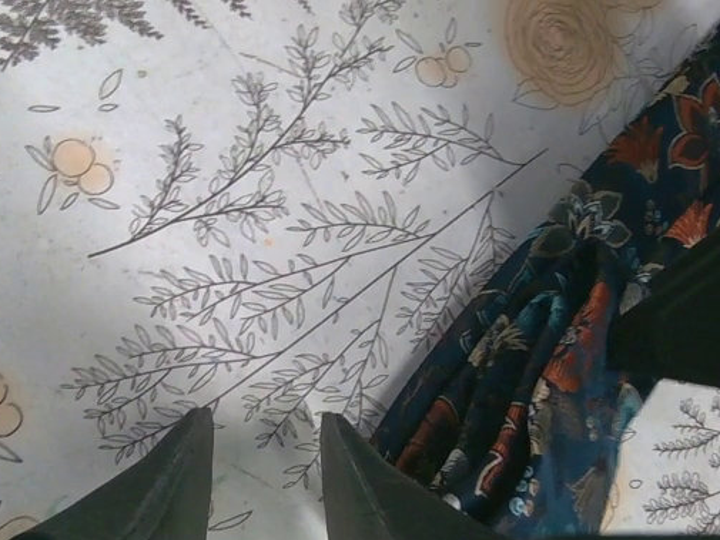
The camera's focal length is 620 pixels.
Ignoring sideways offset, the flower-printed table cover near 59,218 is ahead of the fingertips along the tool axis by 4.0 cm.
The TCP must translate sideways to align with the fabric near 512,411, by 5.7 cm to the right.
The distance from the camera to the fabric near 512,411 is 14.2 cm.
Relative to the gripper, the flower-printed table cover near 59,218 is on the left.
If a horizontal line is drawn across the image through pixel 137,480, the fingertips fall above it.
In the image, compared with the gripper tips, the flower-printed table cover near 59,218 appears higher.
